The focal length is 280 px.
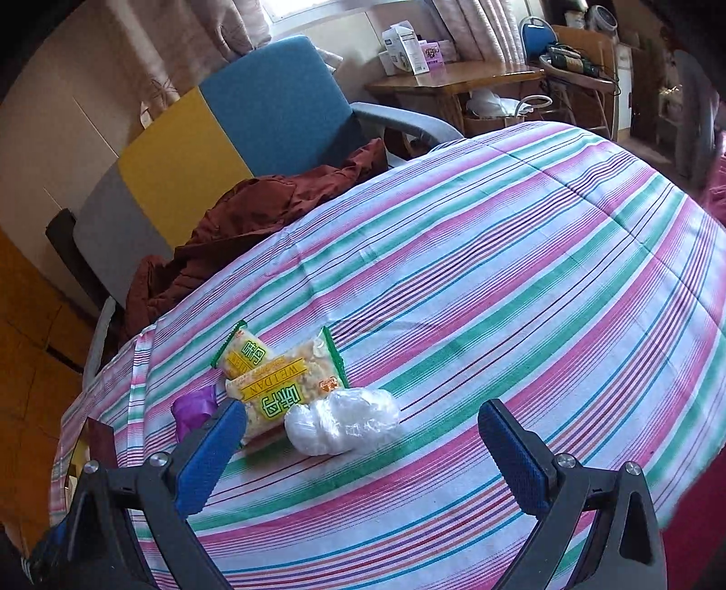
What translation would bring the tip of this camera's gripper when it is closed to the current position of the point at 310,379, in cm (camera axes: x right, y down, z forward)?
(-3.8, 0.8, 6.7)

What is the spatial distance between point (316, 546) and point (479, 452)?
13.2 cm

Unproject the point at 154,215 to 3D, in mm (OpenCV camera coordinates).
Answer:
(-683, -337, 694)

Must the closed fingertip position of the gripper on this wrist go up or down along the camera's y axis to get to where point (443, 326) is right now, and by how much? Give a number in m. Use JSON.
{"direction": "up", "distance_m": 0.030}

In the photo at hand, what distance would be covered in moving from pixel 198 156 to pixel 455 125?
0.789 m

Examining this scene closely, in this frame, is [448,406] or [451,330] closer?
[448,406]

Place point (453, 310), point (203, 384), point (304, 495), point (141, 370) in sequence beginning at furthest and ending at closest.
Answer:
point (141, 370) > point (203, 384) > point (453, 310) > point (304, 495)

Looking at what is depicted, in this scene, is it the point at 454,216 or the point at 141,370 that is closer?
the point at 454,216

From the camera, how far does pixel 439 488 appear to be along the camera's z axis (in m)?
0.150

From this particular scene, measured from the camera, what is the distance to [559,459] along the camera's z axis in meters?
0.061

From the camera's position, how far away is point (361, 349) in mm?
232

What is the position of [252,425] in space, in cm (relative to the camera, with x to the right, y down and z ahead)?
(-8.3, 8.2, 19.1)

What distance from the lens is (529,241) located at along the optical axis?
8.94 inches

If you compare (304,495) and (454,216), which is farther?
(454,216)

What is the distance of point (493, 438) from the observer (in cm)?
9.1

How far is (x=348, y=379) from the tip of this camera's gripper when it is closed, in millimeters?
94

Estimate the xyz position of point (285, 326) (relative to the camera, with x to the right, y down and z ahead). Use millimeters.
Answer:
(-77, 9, 278)

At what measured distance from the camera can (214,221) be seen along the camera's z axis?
46.4 centimetres

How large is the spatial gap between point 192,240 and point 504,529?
61.6 centimetres

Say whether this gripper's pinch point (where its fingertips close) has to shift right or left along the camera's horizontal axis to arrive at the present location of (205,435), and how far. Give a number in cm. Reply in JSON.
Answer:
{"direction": "left", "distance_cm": 5.4}

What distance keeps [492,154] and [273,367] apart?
0.395 meters

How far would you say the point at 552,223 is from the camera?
8.89 inches

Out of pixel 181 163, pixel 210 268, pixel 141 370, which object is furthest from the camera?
pixel 181 163

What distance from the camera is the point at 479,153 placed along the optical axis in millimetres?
332

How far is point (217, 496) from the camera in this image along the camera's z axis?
193 millimetres

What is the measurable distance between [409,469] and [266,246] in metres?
0.338

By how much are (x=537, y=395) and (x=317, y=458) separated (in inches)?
6.50
